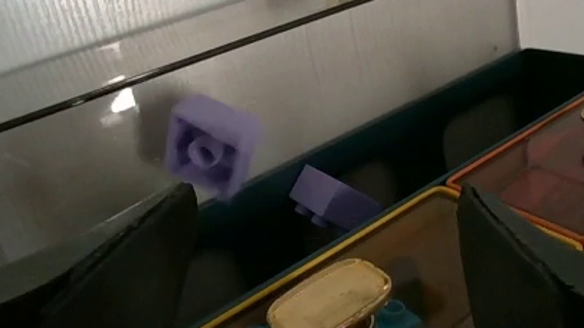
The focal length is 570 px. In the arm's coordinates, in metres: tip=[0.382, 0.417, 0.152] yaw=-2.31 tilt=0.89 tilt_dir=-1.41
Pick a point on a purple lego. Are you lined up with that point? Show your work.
Purple lego: at (325, 199)
Where the gripper would land if lowered vertically: (157, 114)
Offset right in the image ≈ 0.067 m
Offset up in the image ≈ -0.043 m
Image right, in the arm's axes = (cos(yaw), sin(yaw)) = (cos(-2.31), sin(-2.31)) = (-0.674, -0.739)
Image up, in the arm's axes = (-sin(yaw), cos(yaw)) = (0.739, -0.674)
Move = offset right * image right + offset up * image up = 0.067 * (-0.674, -0.739) + (-0.043) * (0.739, -0.674) = (-0.077, -0.021) m
New position = tip + move = (0.382, 0.417) + (-0.077, -0.021) = (0.305, 0.396) m
Length of the move = sqrt((-0.077)^2 + (-0.021)^2) = 0.080 m
Lined up (within 0.02 m)? 0.080 >= 0.02, so no
